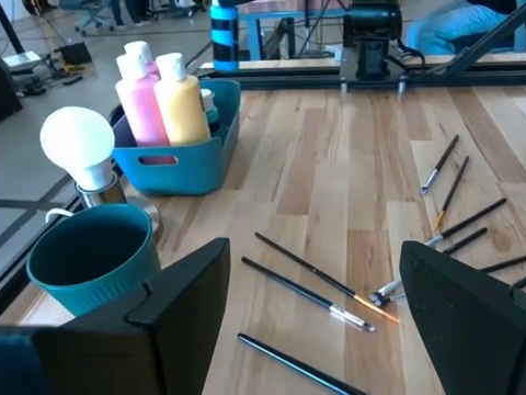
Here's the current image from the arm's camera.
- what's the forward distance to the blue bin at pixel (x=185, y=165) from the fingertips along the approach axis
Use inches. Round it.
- 12 in
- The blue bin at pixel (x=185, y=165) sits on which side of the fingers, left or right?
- Left
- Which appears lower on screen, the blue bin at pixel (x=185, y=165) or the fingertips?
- The fingertips
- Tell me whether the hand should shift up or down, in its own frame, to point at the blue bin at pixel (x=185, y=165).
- Down
